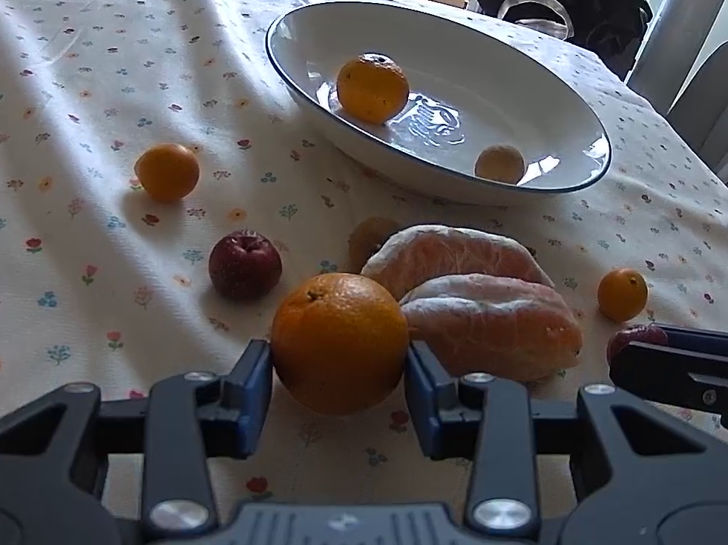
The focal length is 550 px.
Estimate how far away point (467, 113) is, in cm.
34.7
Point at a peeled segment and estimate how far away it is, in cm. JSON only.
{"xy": [427, 251], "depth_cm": 19.0}
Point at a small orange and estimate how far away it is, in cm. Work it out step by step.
Position in the image: (340, 335)
Opposite edges: (339, 273), (339, 414)
Span in the image = 414 − 273 = 141 px
Actual span ≈ 3.8 cm
Distance from the camera = focal length × actual span / span in the image = 550 × 3.8 / 141 = 14.8 cm
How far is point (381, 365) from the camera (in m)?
0.14
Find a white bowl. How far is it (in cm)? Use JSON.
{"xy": [477, 90], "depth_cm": 36.4}
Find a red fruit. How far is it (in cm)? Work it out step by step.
Position in the image: (242, 265)
Opposite edges: (208, 265), (281, 265)
Span in the image = 281 − 208 = 73 px
Actual span ≈ 2.6 cm
Distance from the camera = focal length × actual span / span in the image = 550 × 2.6 / 73 = 19.6 cm
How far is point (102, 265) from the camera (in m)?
0.19
